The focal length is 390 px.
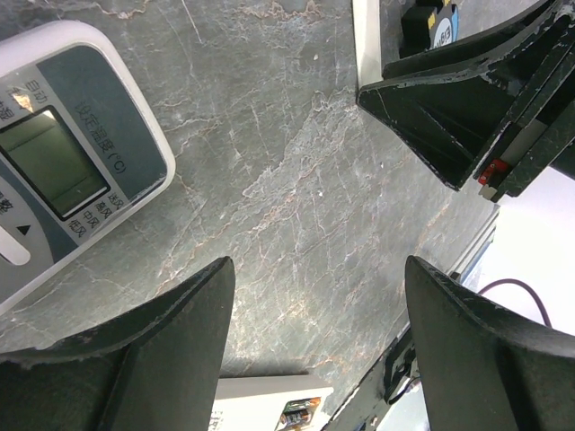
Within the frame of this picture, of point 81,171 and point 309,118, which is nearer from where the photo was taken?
point 81,171

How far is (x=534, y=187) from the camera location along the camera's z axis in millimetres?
601

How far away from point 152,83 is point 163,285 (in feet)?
0.258

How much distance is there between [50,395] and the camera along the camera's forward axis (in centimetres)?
5.3

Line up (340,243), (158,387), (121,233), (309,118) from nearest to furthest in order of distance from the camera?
(158,387) → (121,233) → (309,118) → (340,243)

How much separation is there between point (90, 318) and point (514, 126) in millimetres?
191

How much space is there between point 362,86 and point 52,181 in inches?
6.73

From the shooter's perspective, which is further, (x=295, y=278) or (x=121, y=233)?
(x=295, y=278)

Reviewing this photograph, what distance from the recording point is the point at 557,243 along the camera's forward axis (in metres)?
0.612

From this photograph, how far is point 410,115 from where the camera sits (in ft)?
0.681

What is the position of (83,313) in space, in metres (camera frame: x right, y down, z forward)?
(-0.071, 0.034, 0.142)

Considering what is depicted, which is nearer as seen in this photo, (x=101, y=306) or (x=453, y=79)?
(x=101, y=306)

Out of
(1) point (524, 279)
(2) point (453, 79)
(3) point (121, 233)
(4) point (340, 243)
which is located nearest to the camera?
(3) point (121, 233)

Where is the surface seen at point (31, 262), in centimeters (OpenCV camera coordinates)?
(-6.7, 1.3, 10.9)

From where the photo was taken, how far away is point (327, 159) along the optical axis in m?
0.224

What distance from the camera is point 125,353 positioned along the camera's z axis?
0.069 meters

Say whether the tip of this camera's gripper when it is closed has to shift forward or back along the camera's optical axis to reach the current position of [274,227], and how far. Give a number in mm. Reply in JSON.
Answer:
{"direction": "forward", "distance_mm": 58}

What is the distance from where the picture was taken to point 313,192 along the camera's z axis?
22.2 centimetres

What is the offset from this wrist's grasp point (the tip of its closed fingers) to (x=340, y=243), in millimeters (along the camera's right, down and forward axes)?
(25, 0, 115)

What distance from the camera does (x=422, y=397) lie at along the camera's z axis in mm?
561

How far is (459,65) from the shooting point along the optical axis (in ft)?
0.568

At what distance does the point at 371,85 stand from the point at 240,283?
0.431ft

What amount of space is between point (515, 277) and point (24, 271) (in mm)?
774

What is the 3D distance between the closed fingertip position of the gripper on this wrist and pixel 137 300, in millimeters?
72

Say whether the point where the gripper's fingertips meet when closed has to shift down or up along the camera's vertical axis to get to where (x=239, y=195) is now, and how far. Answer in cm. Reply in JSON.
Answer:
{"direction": "up", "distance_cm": 2.8}

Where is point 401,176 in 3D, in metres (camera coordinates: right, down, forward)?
(0.092, -0.032, 0.306)

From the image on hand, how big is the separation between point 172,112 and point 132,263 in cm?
5.8
